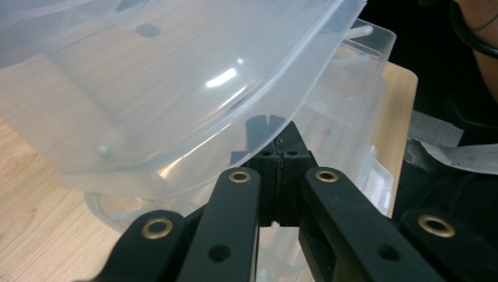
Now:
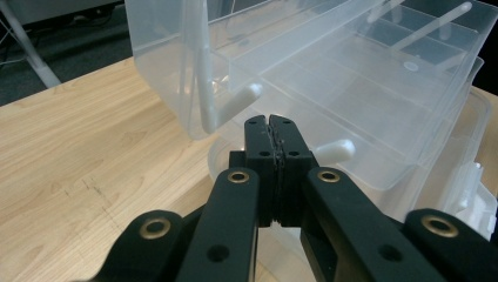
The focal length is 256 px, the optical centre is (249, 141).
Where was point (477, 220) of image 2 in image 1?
[377, 198]
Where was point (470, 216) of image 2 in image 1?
[372, 195]
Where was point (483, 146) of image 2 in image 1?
[391, 117]
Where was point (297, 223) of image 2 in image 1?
on the gripper
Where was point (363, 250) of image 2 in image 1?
on the gripper
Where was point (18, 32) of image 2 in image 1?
out of view
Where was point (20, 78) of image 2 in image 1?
out of view
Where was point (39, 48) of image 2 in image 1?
out of view
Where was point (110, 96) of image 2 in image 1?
out of view
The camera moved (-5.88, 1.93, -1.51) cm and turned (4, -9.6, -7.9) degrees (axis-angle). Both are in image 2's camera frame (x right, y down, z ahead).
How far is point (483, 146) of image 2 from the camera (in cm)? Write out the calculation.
Match in image 1: (391, 117)
Lens distortion: small
Corrected for the turn = (391, 117) rotated by (-4, 9.6, 7.9) degrees = (454, 158)
Disparity in x = 454 - 483 = -29 px
Pixels from centre = 454 - 249 = 205 px
Depth = (focal length * move right - pixels from centre * move ahead) / disparity = (256 * (-5.88) - 205 * (-1.51)) / (-29) = (-1505.28 - (-309.55)) / (-29) = -1195.73 / (-29) = 41.2 cm
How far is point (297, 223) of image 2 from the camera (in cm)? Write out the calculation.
Match in image 1: it moves with the camera, so can't triangulate
Depth ~ 9.1 cm
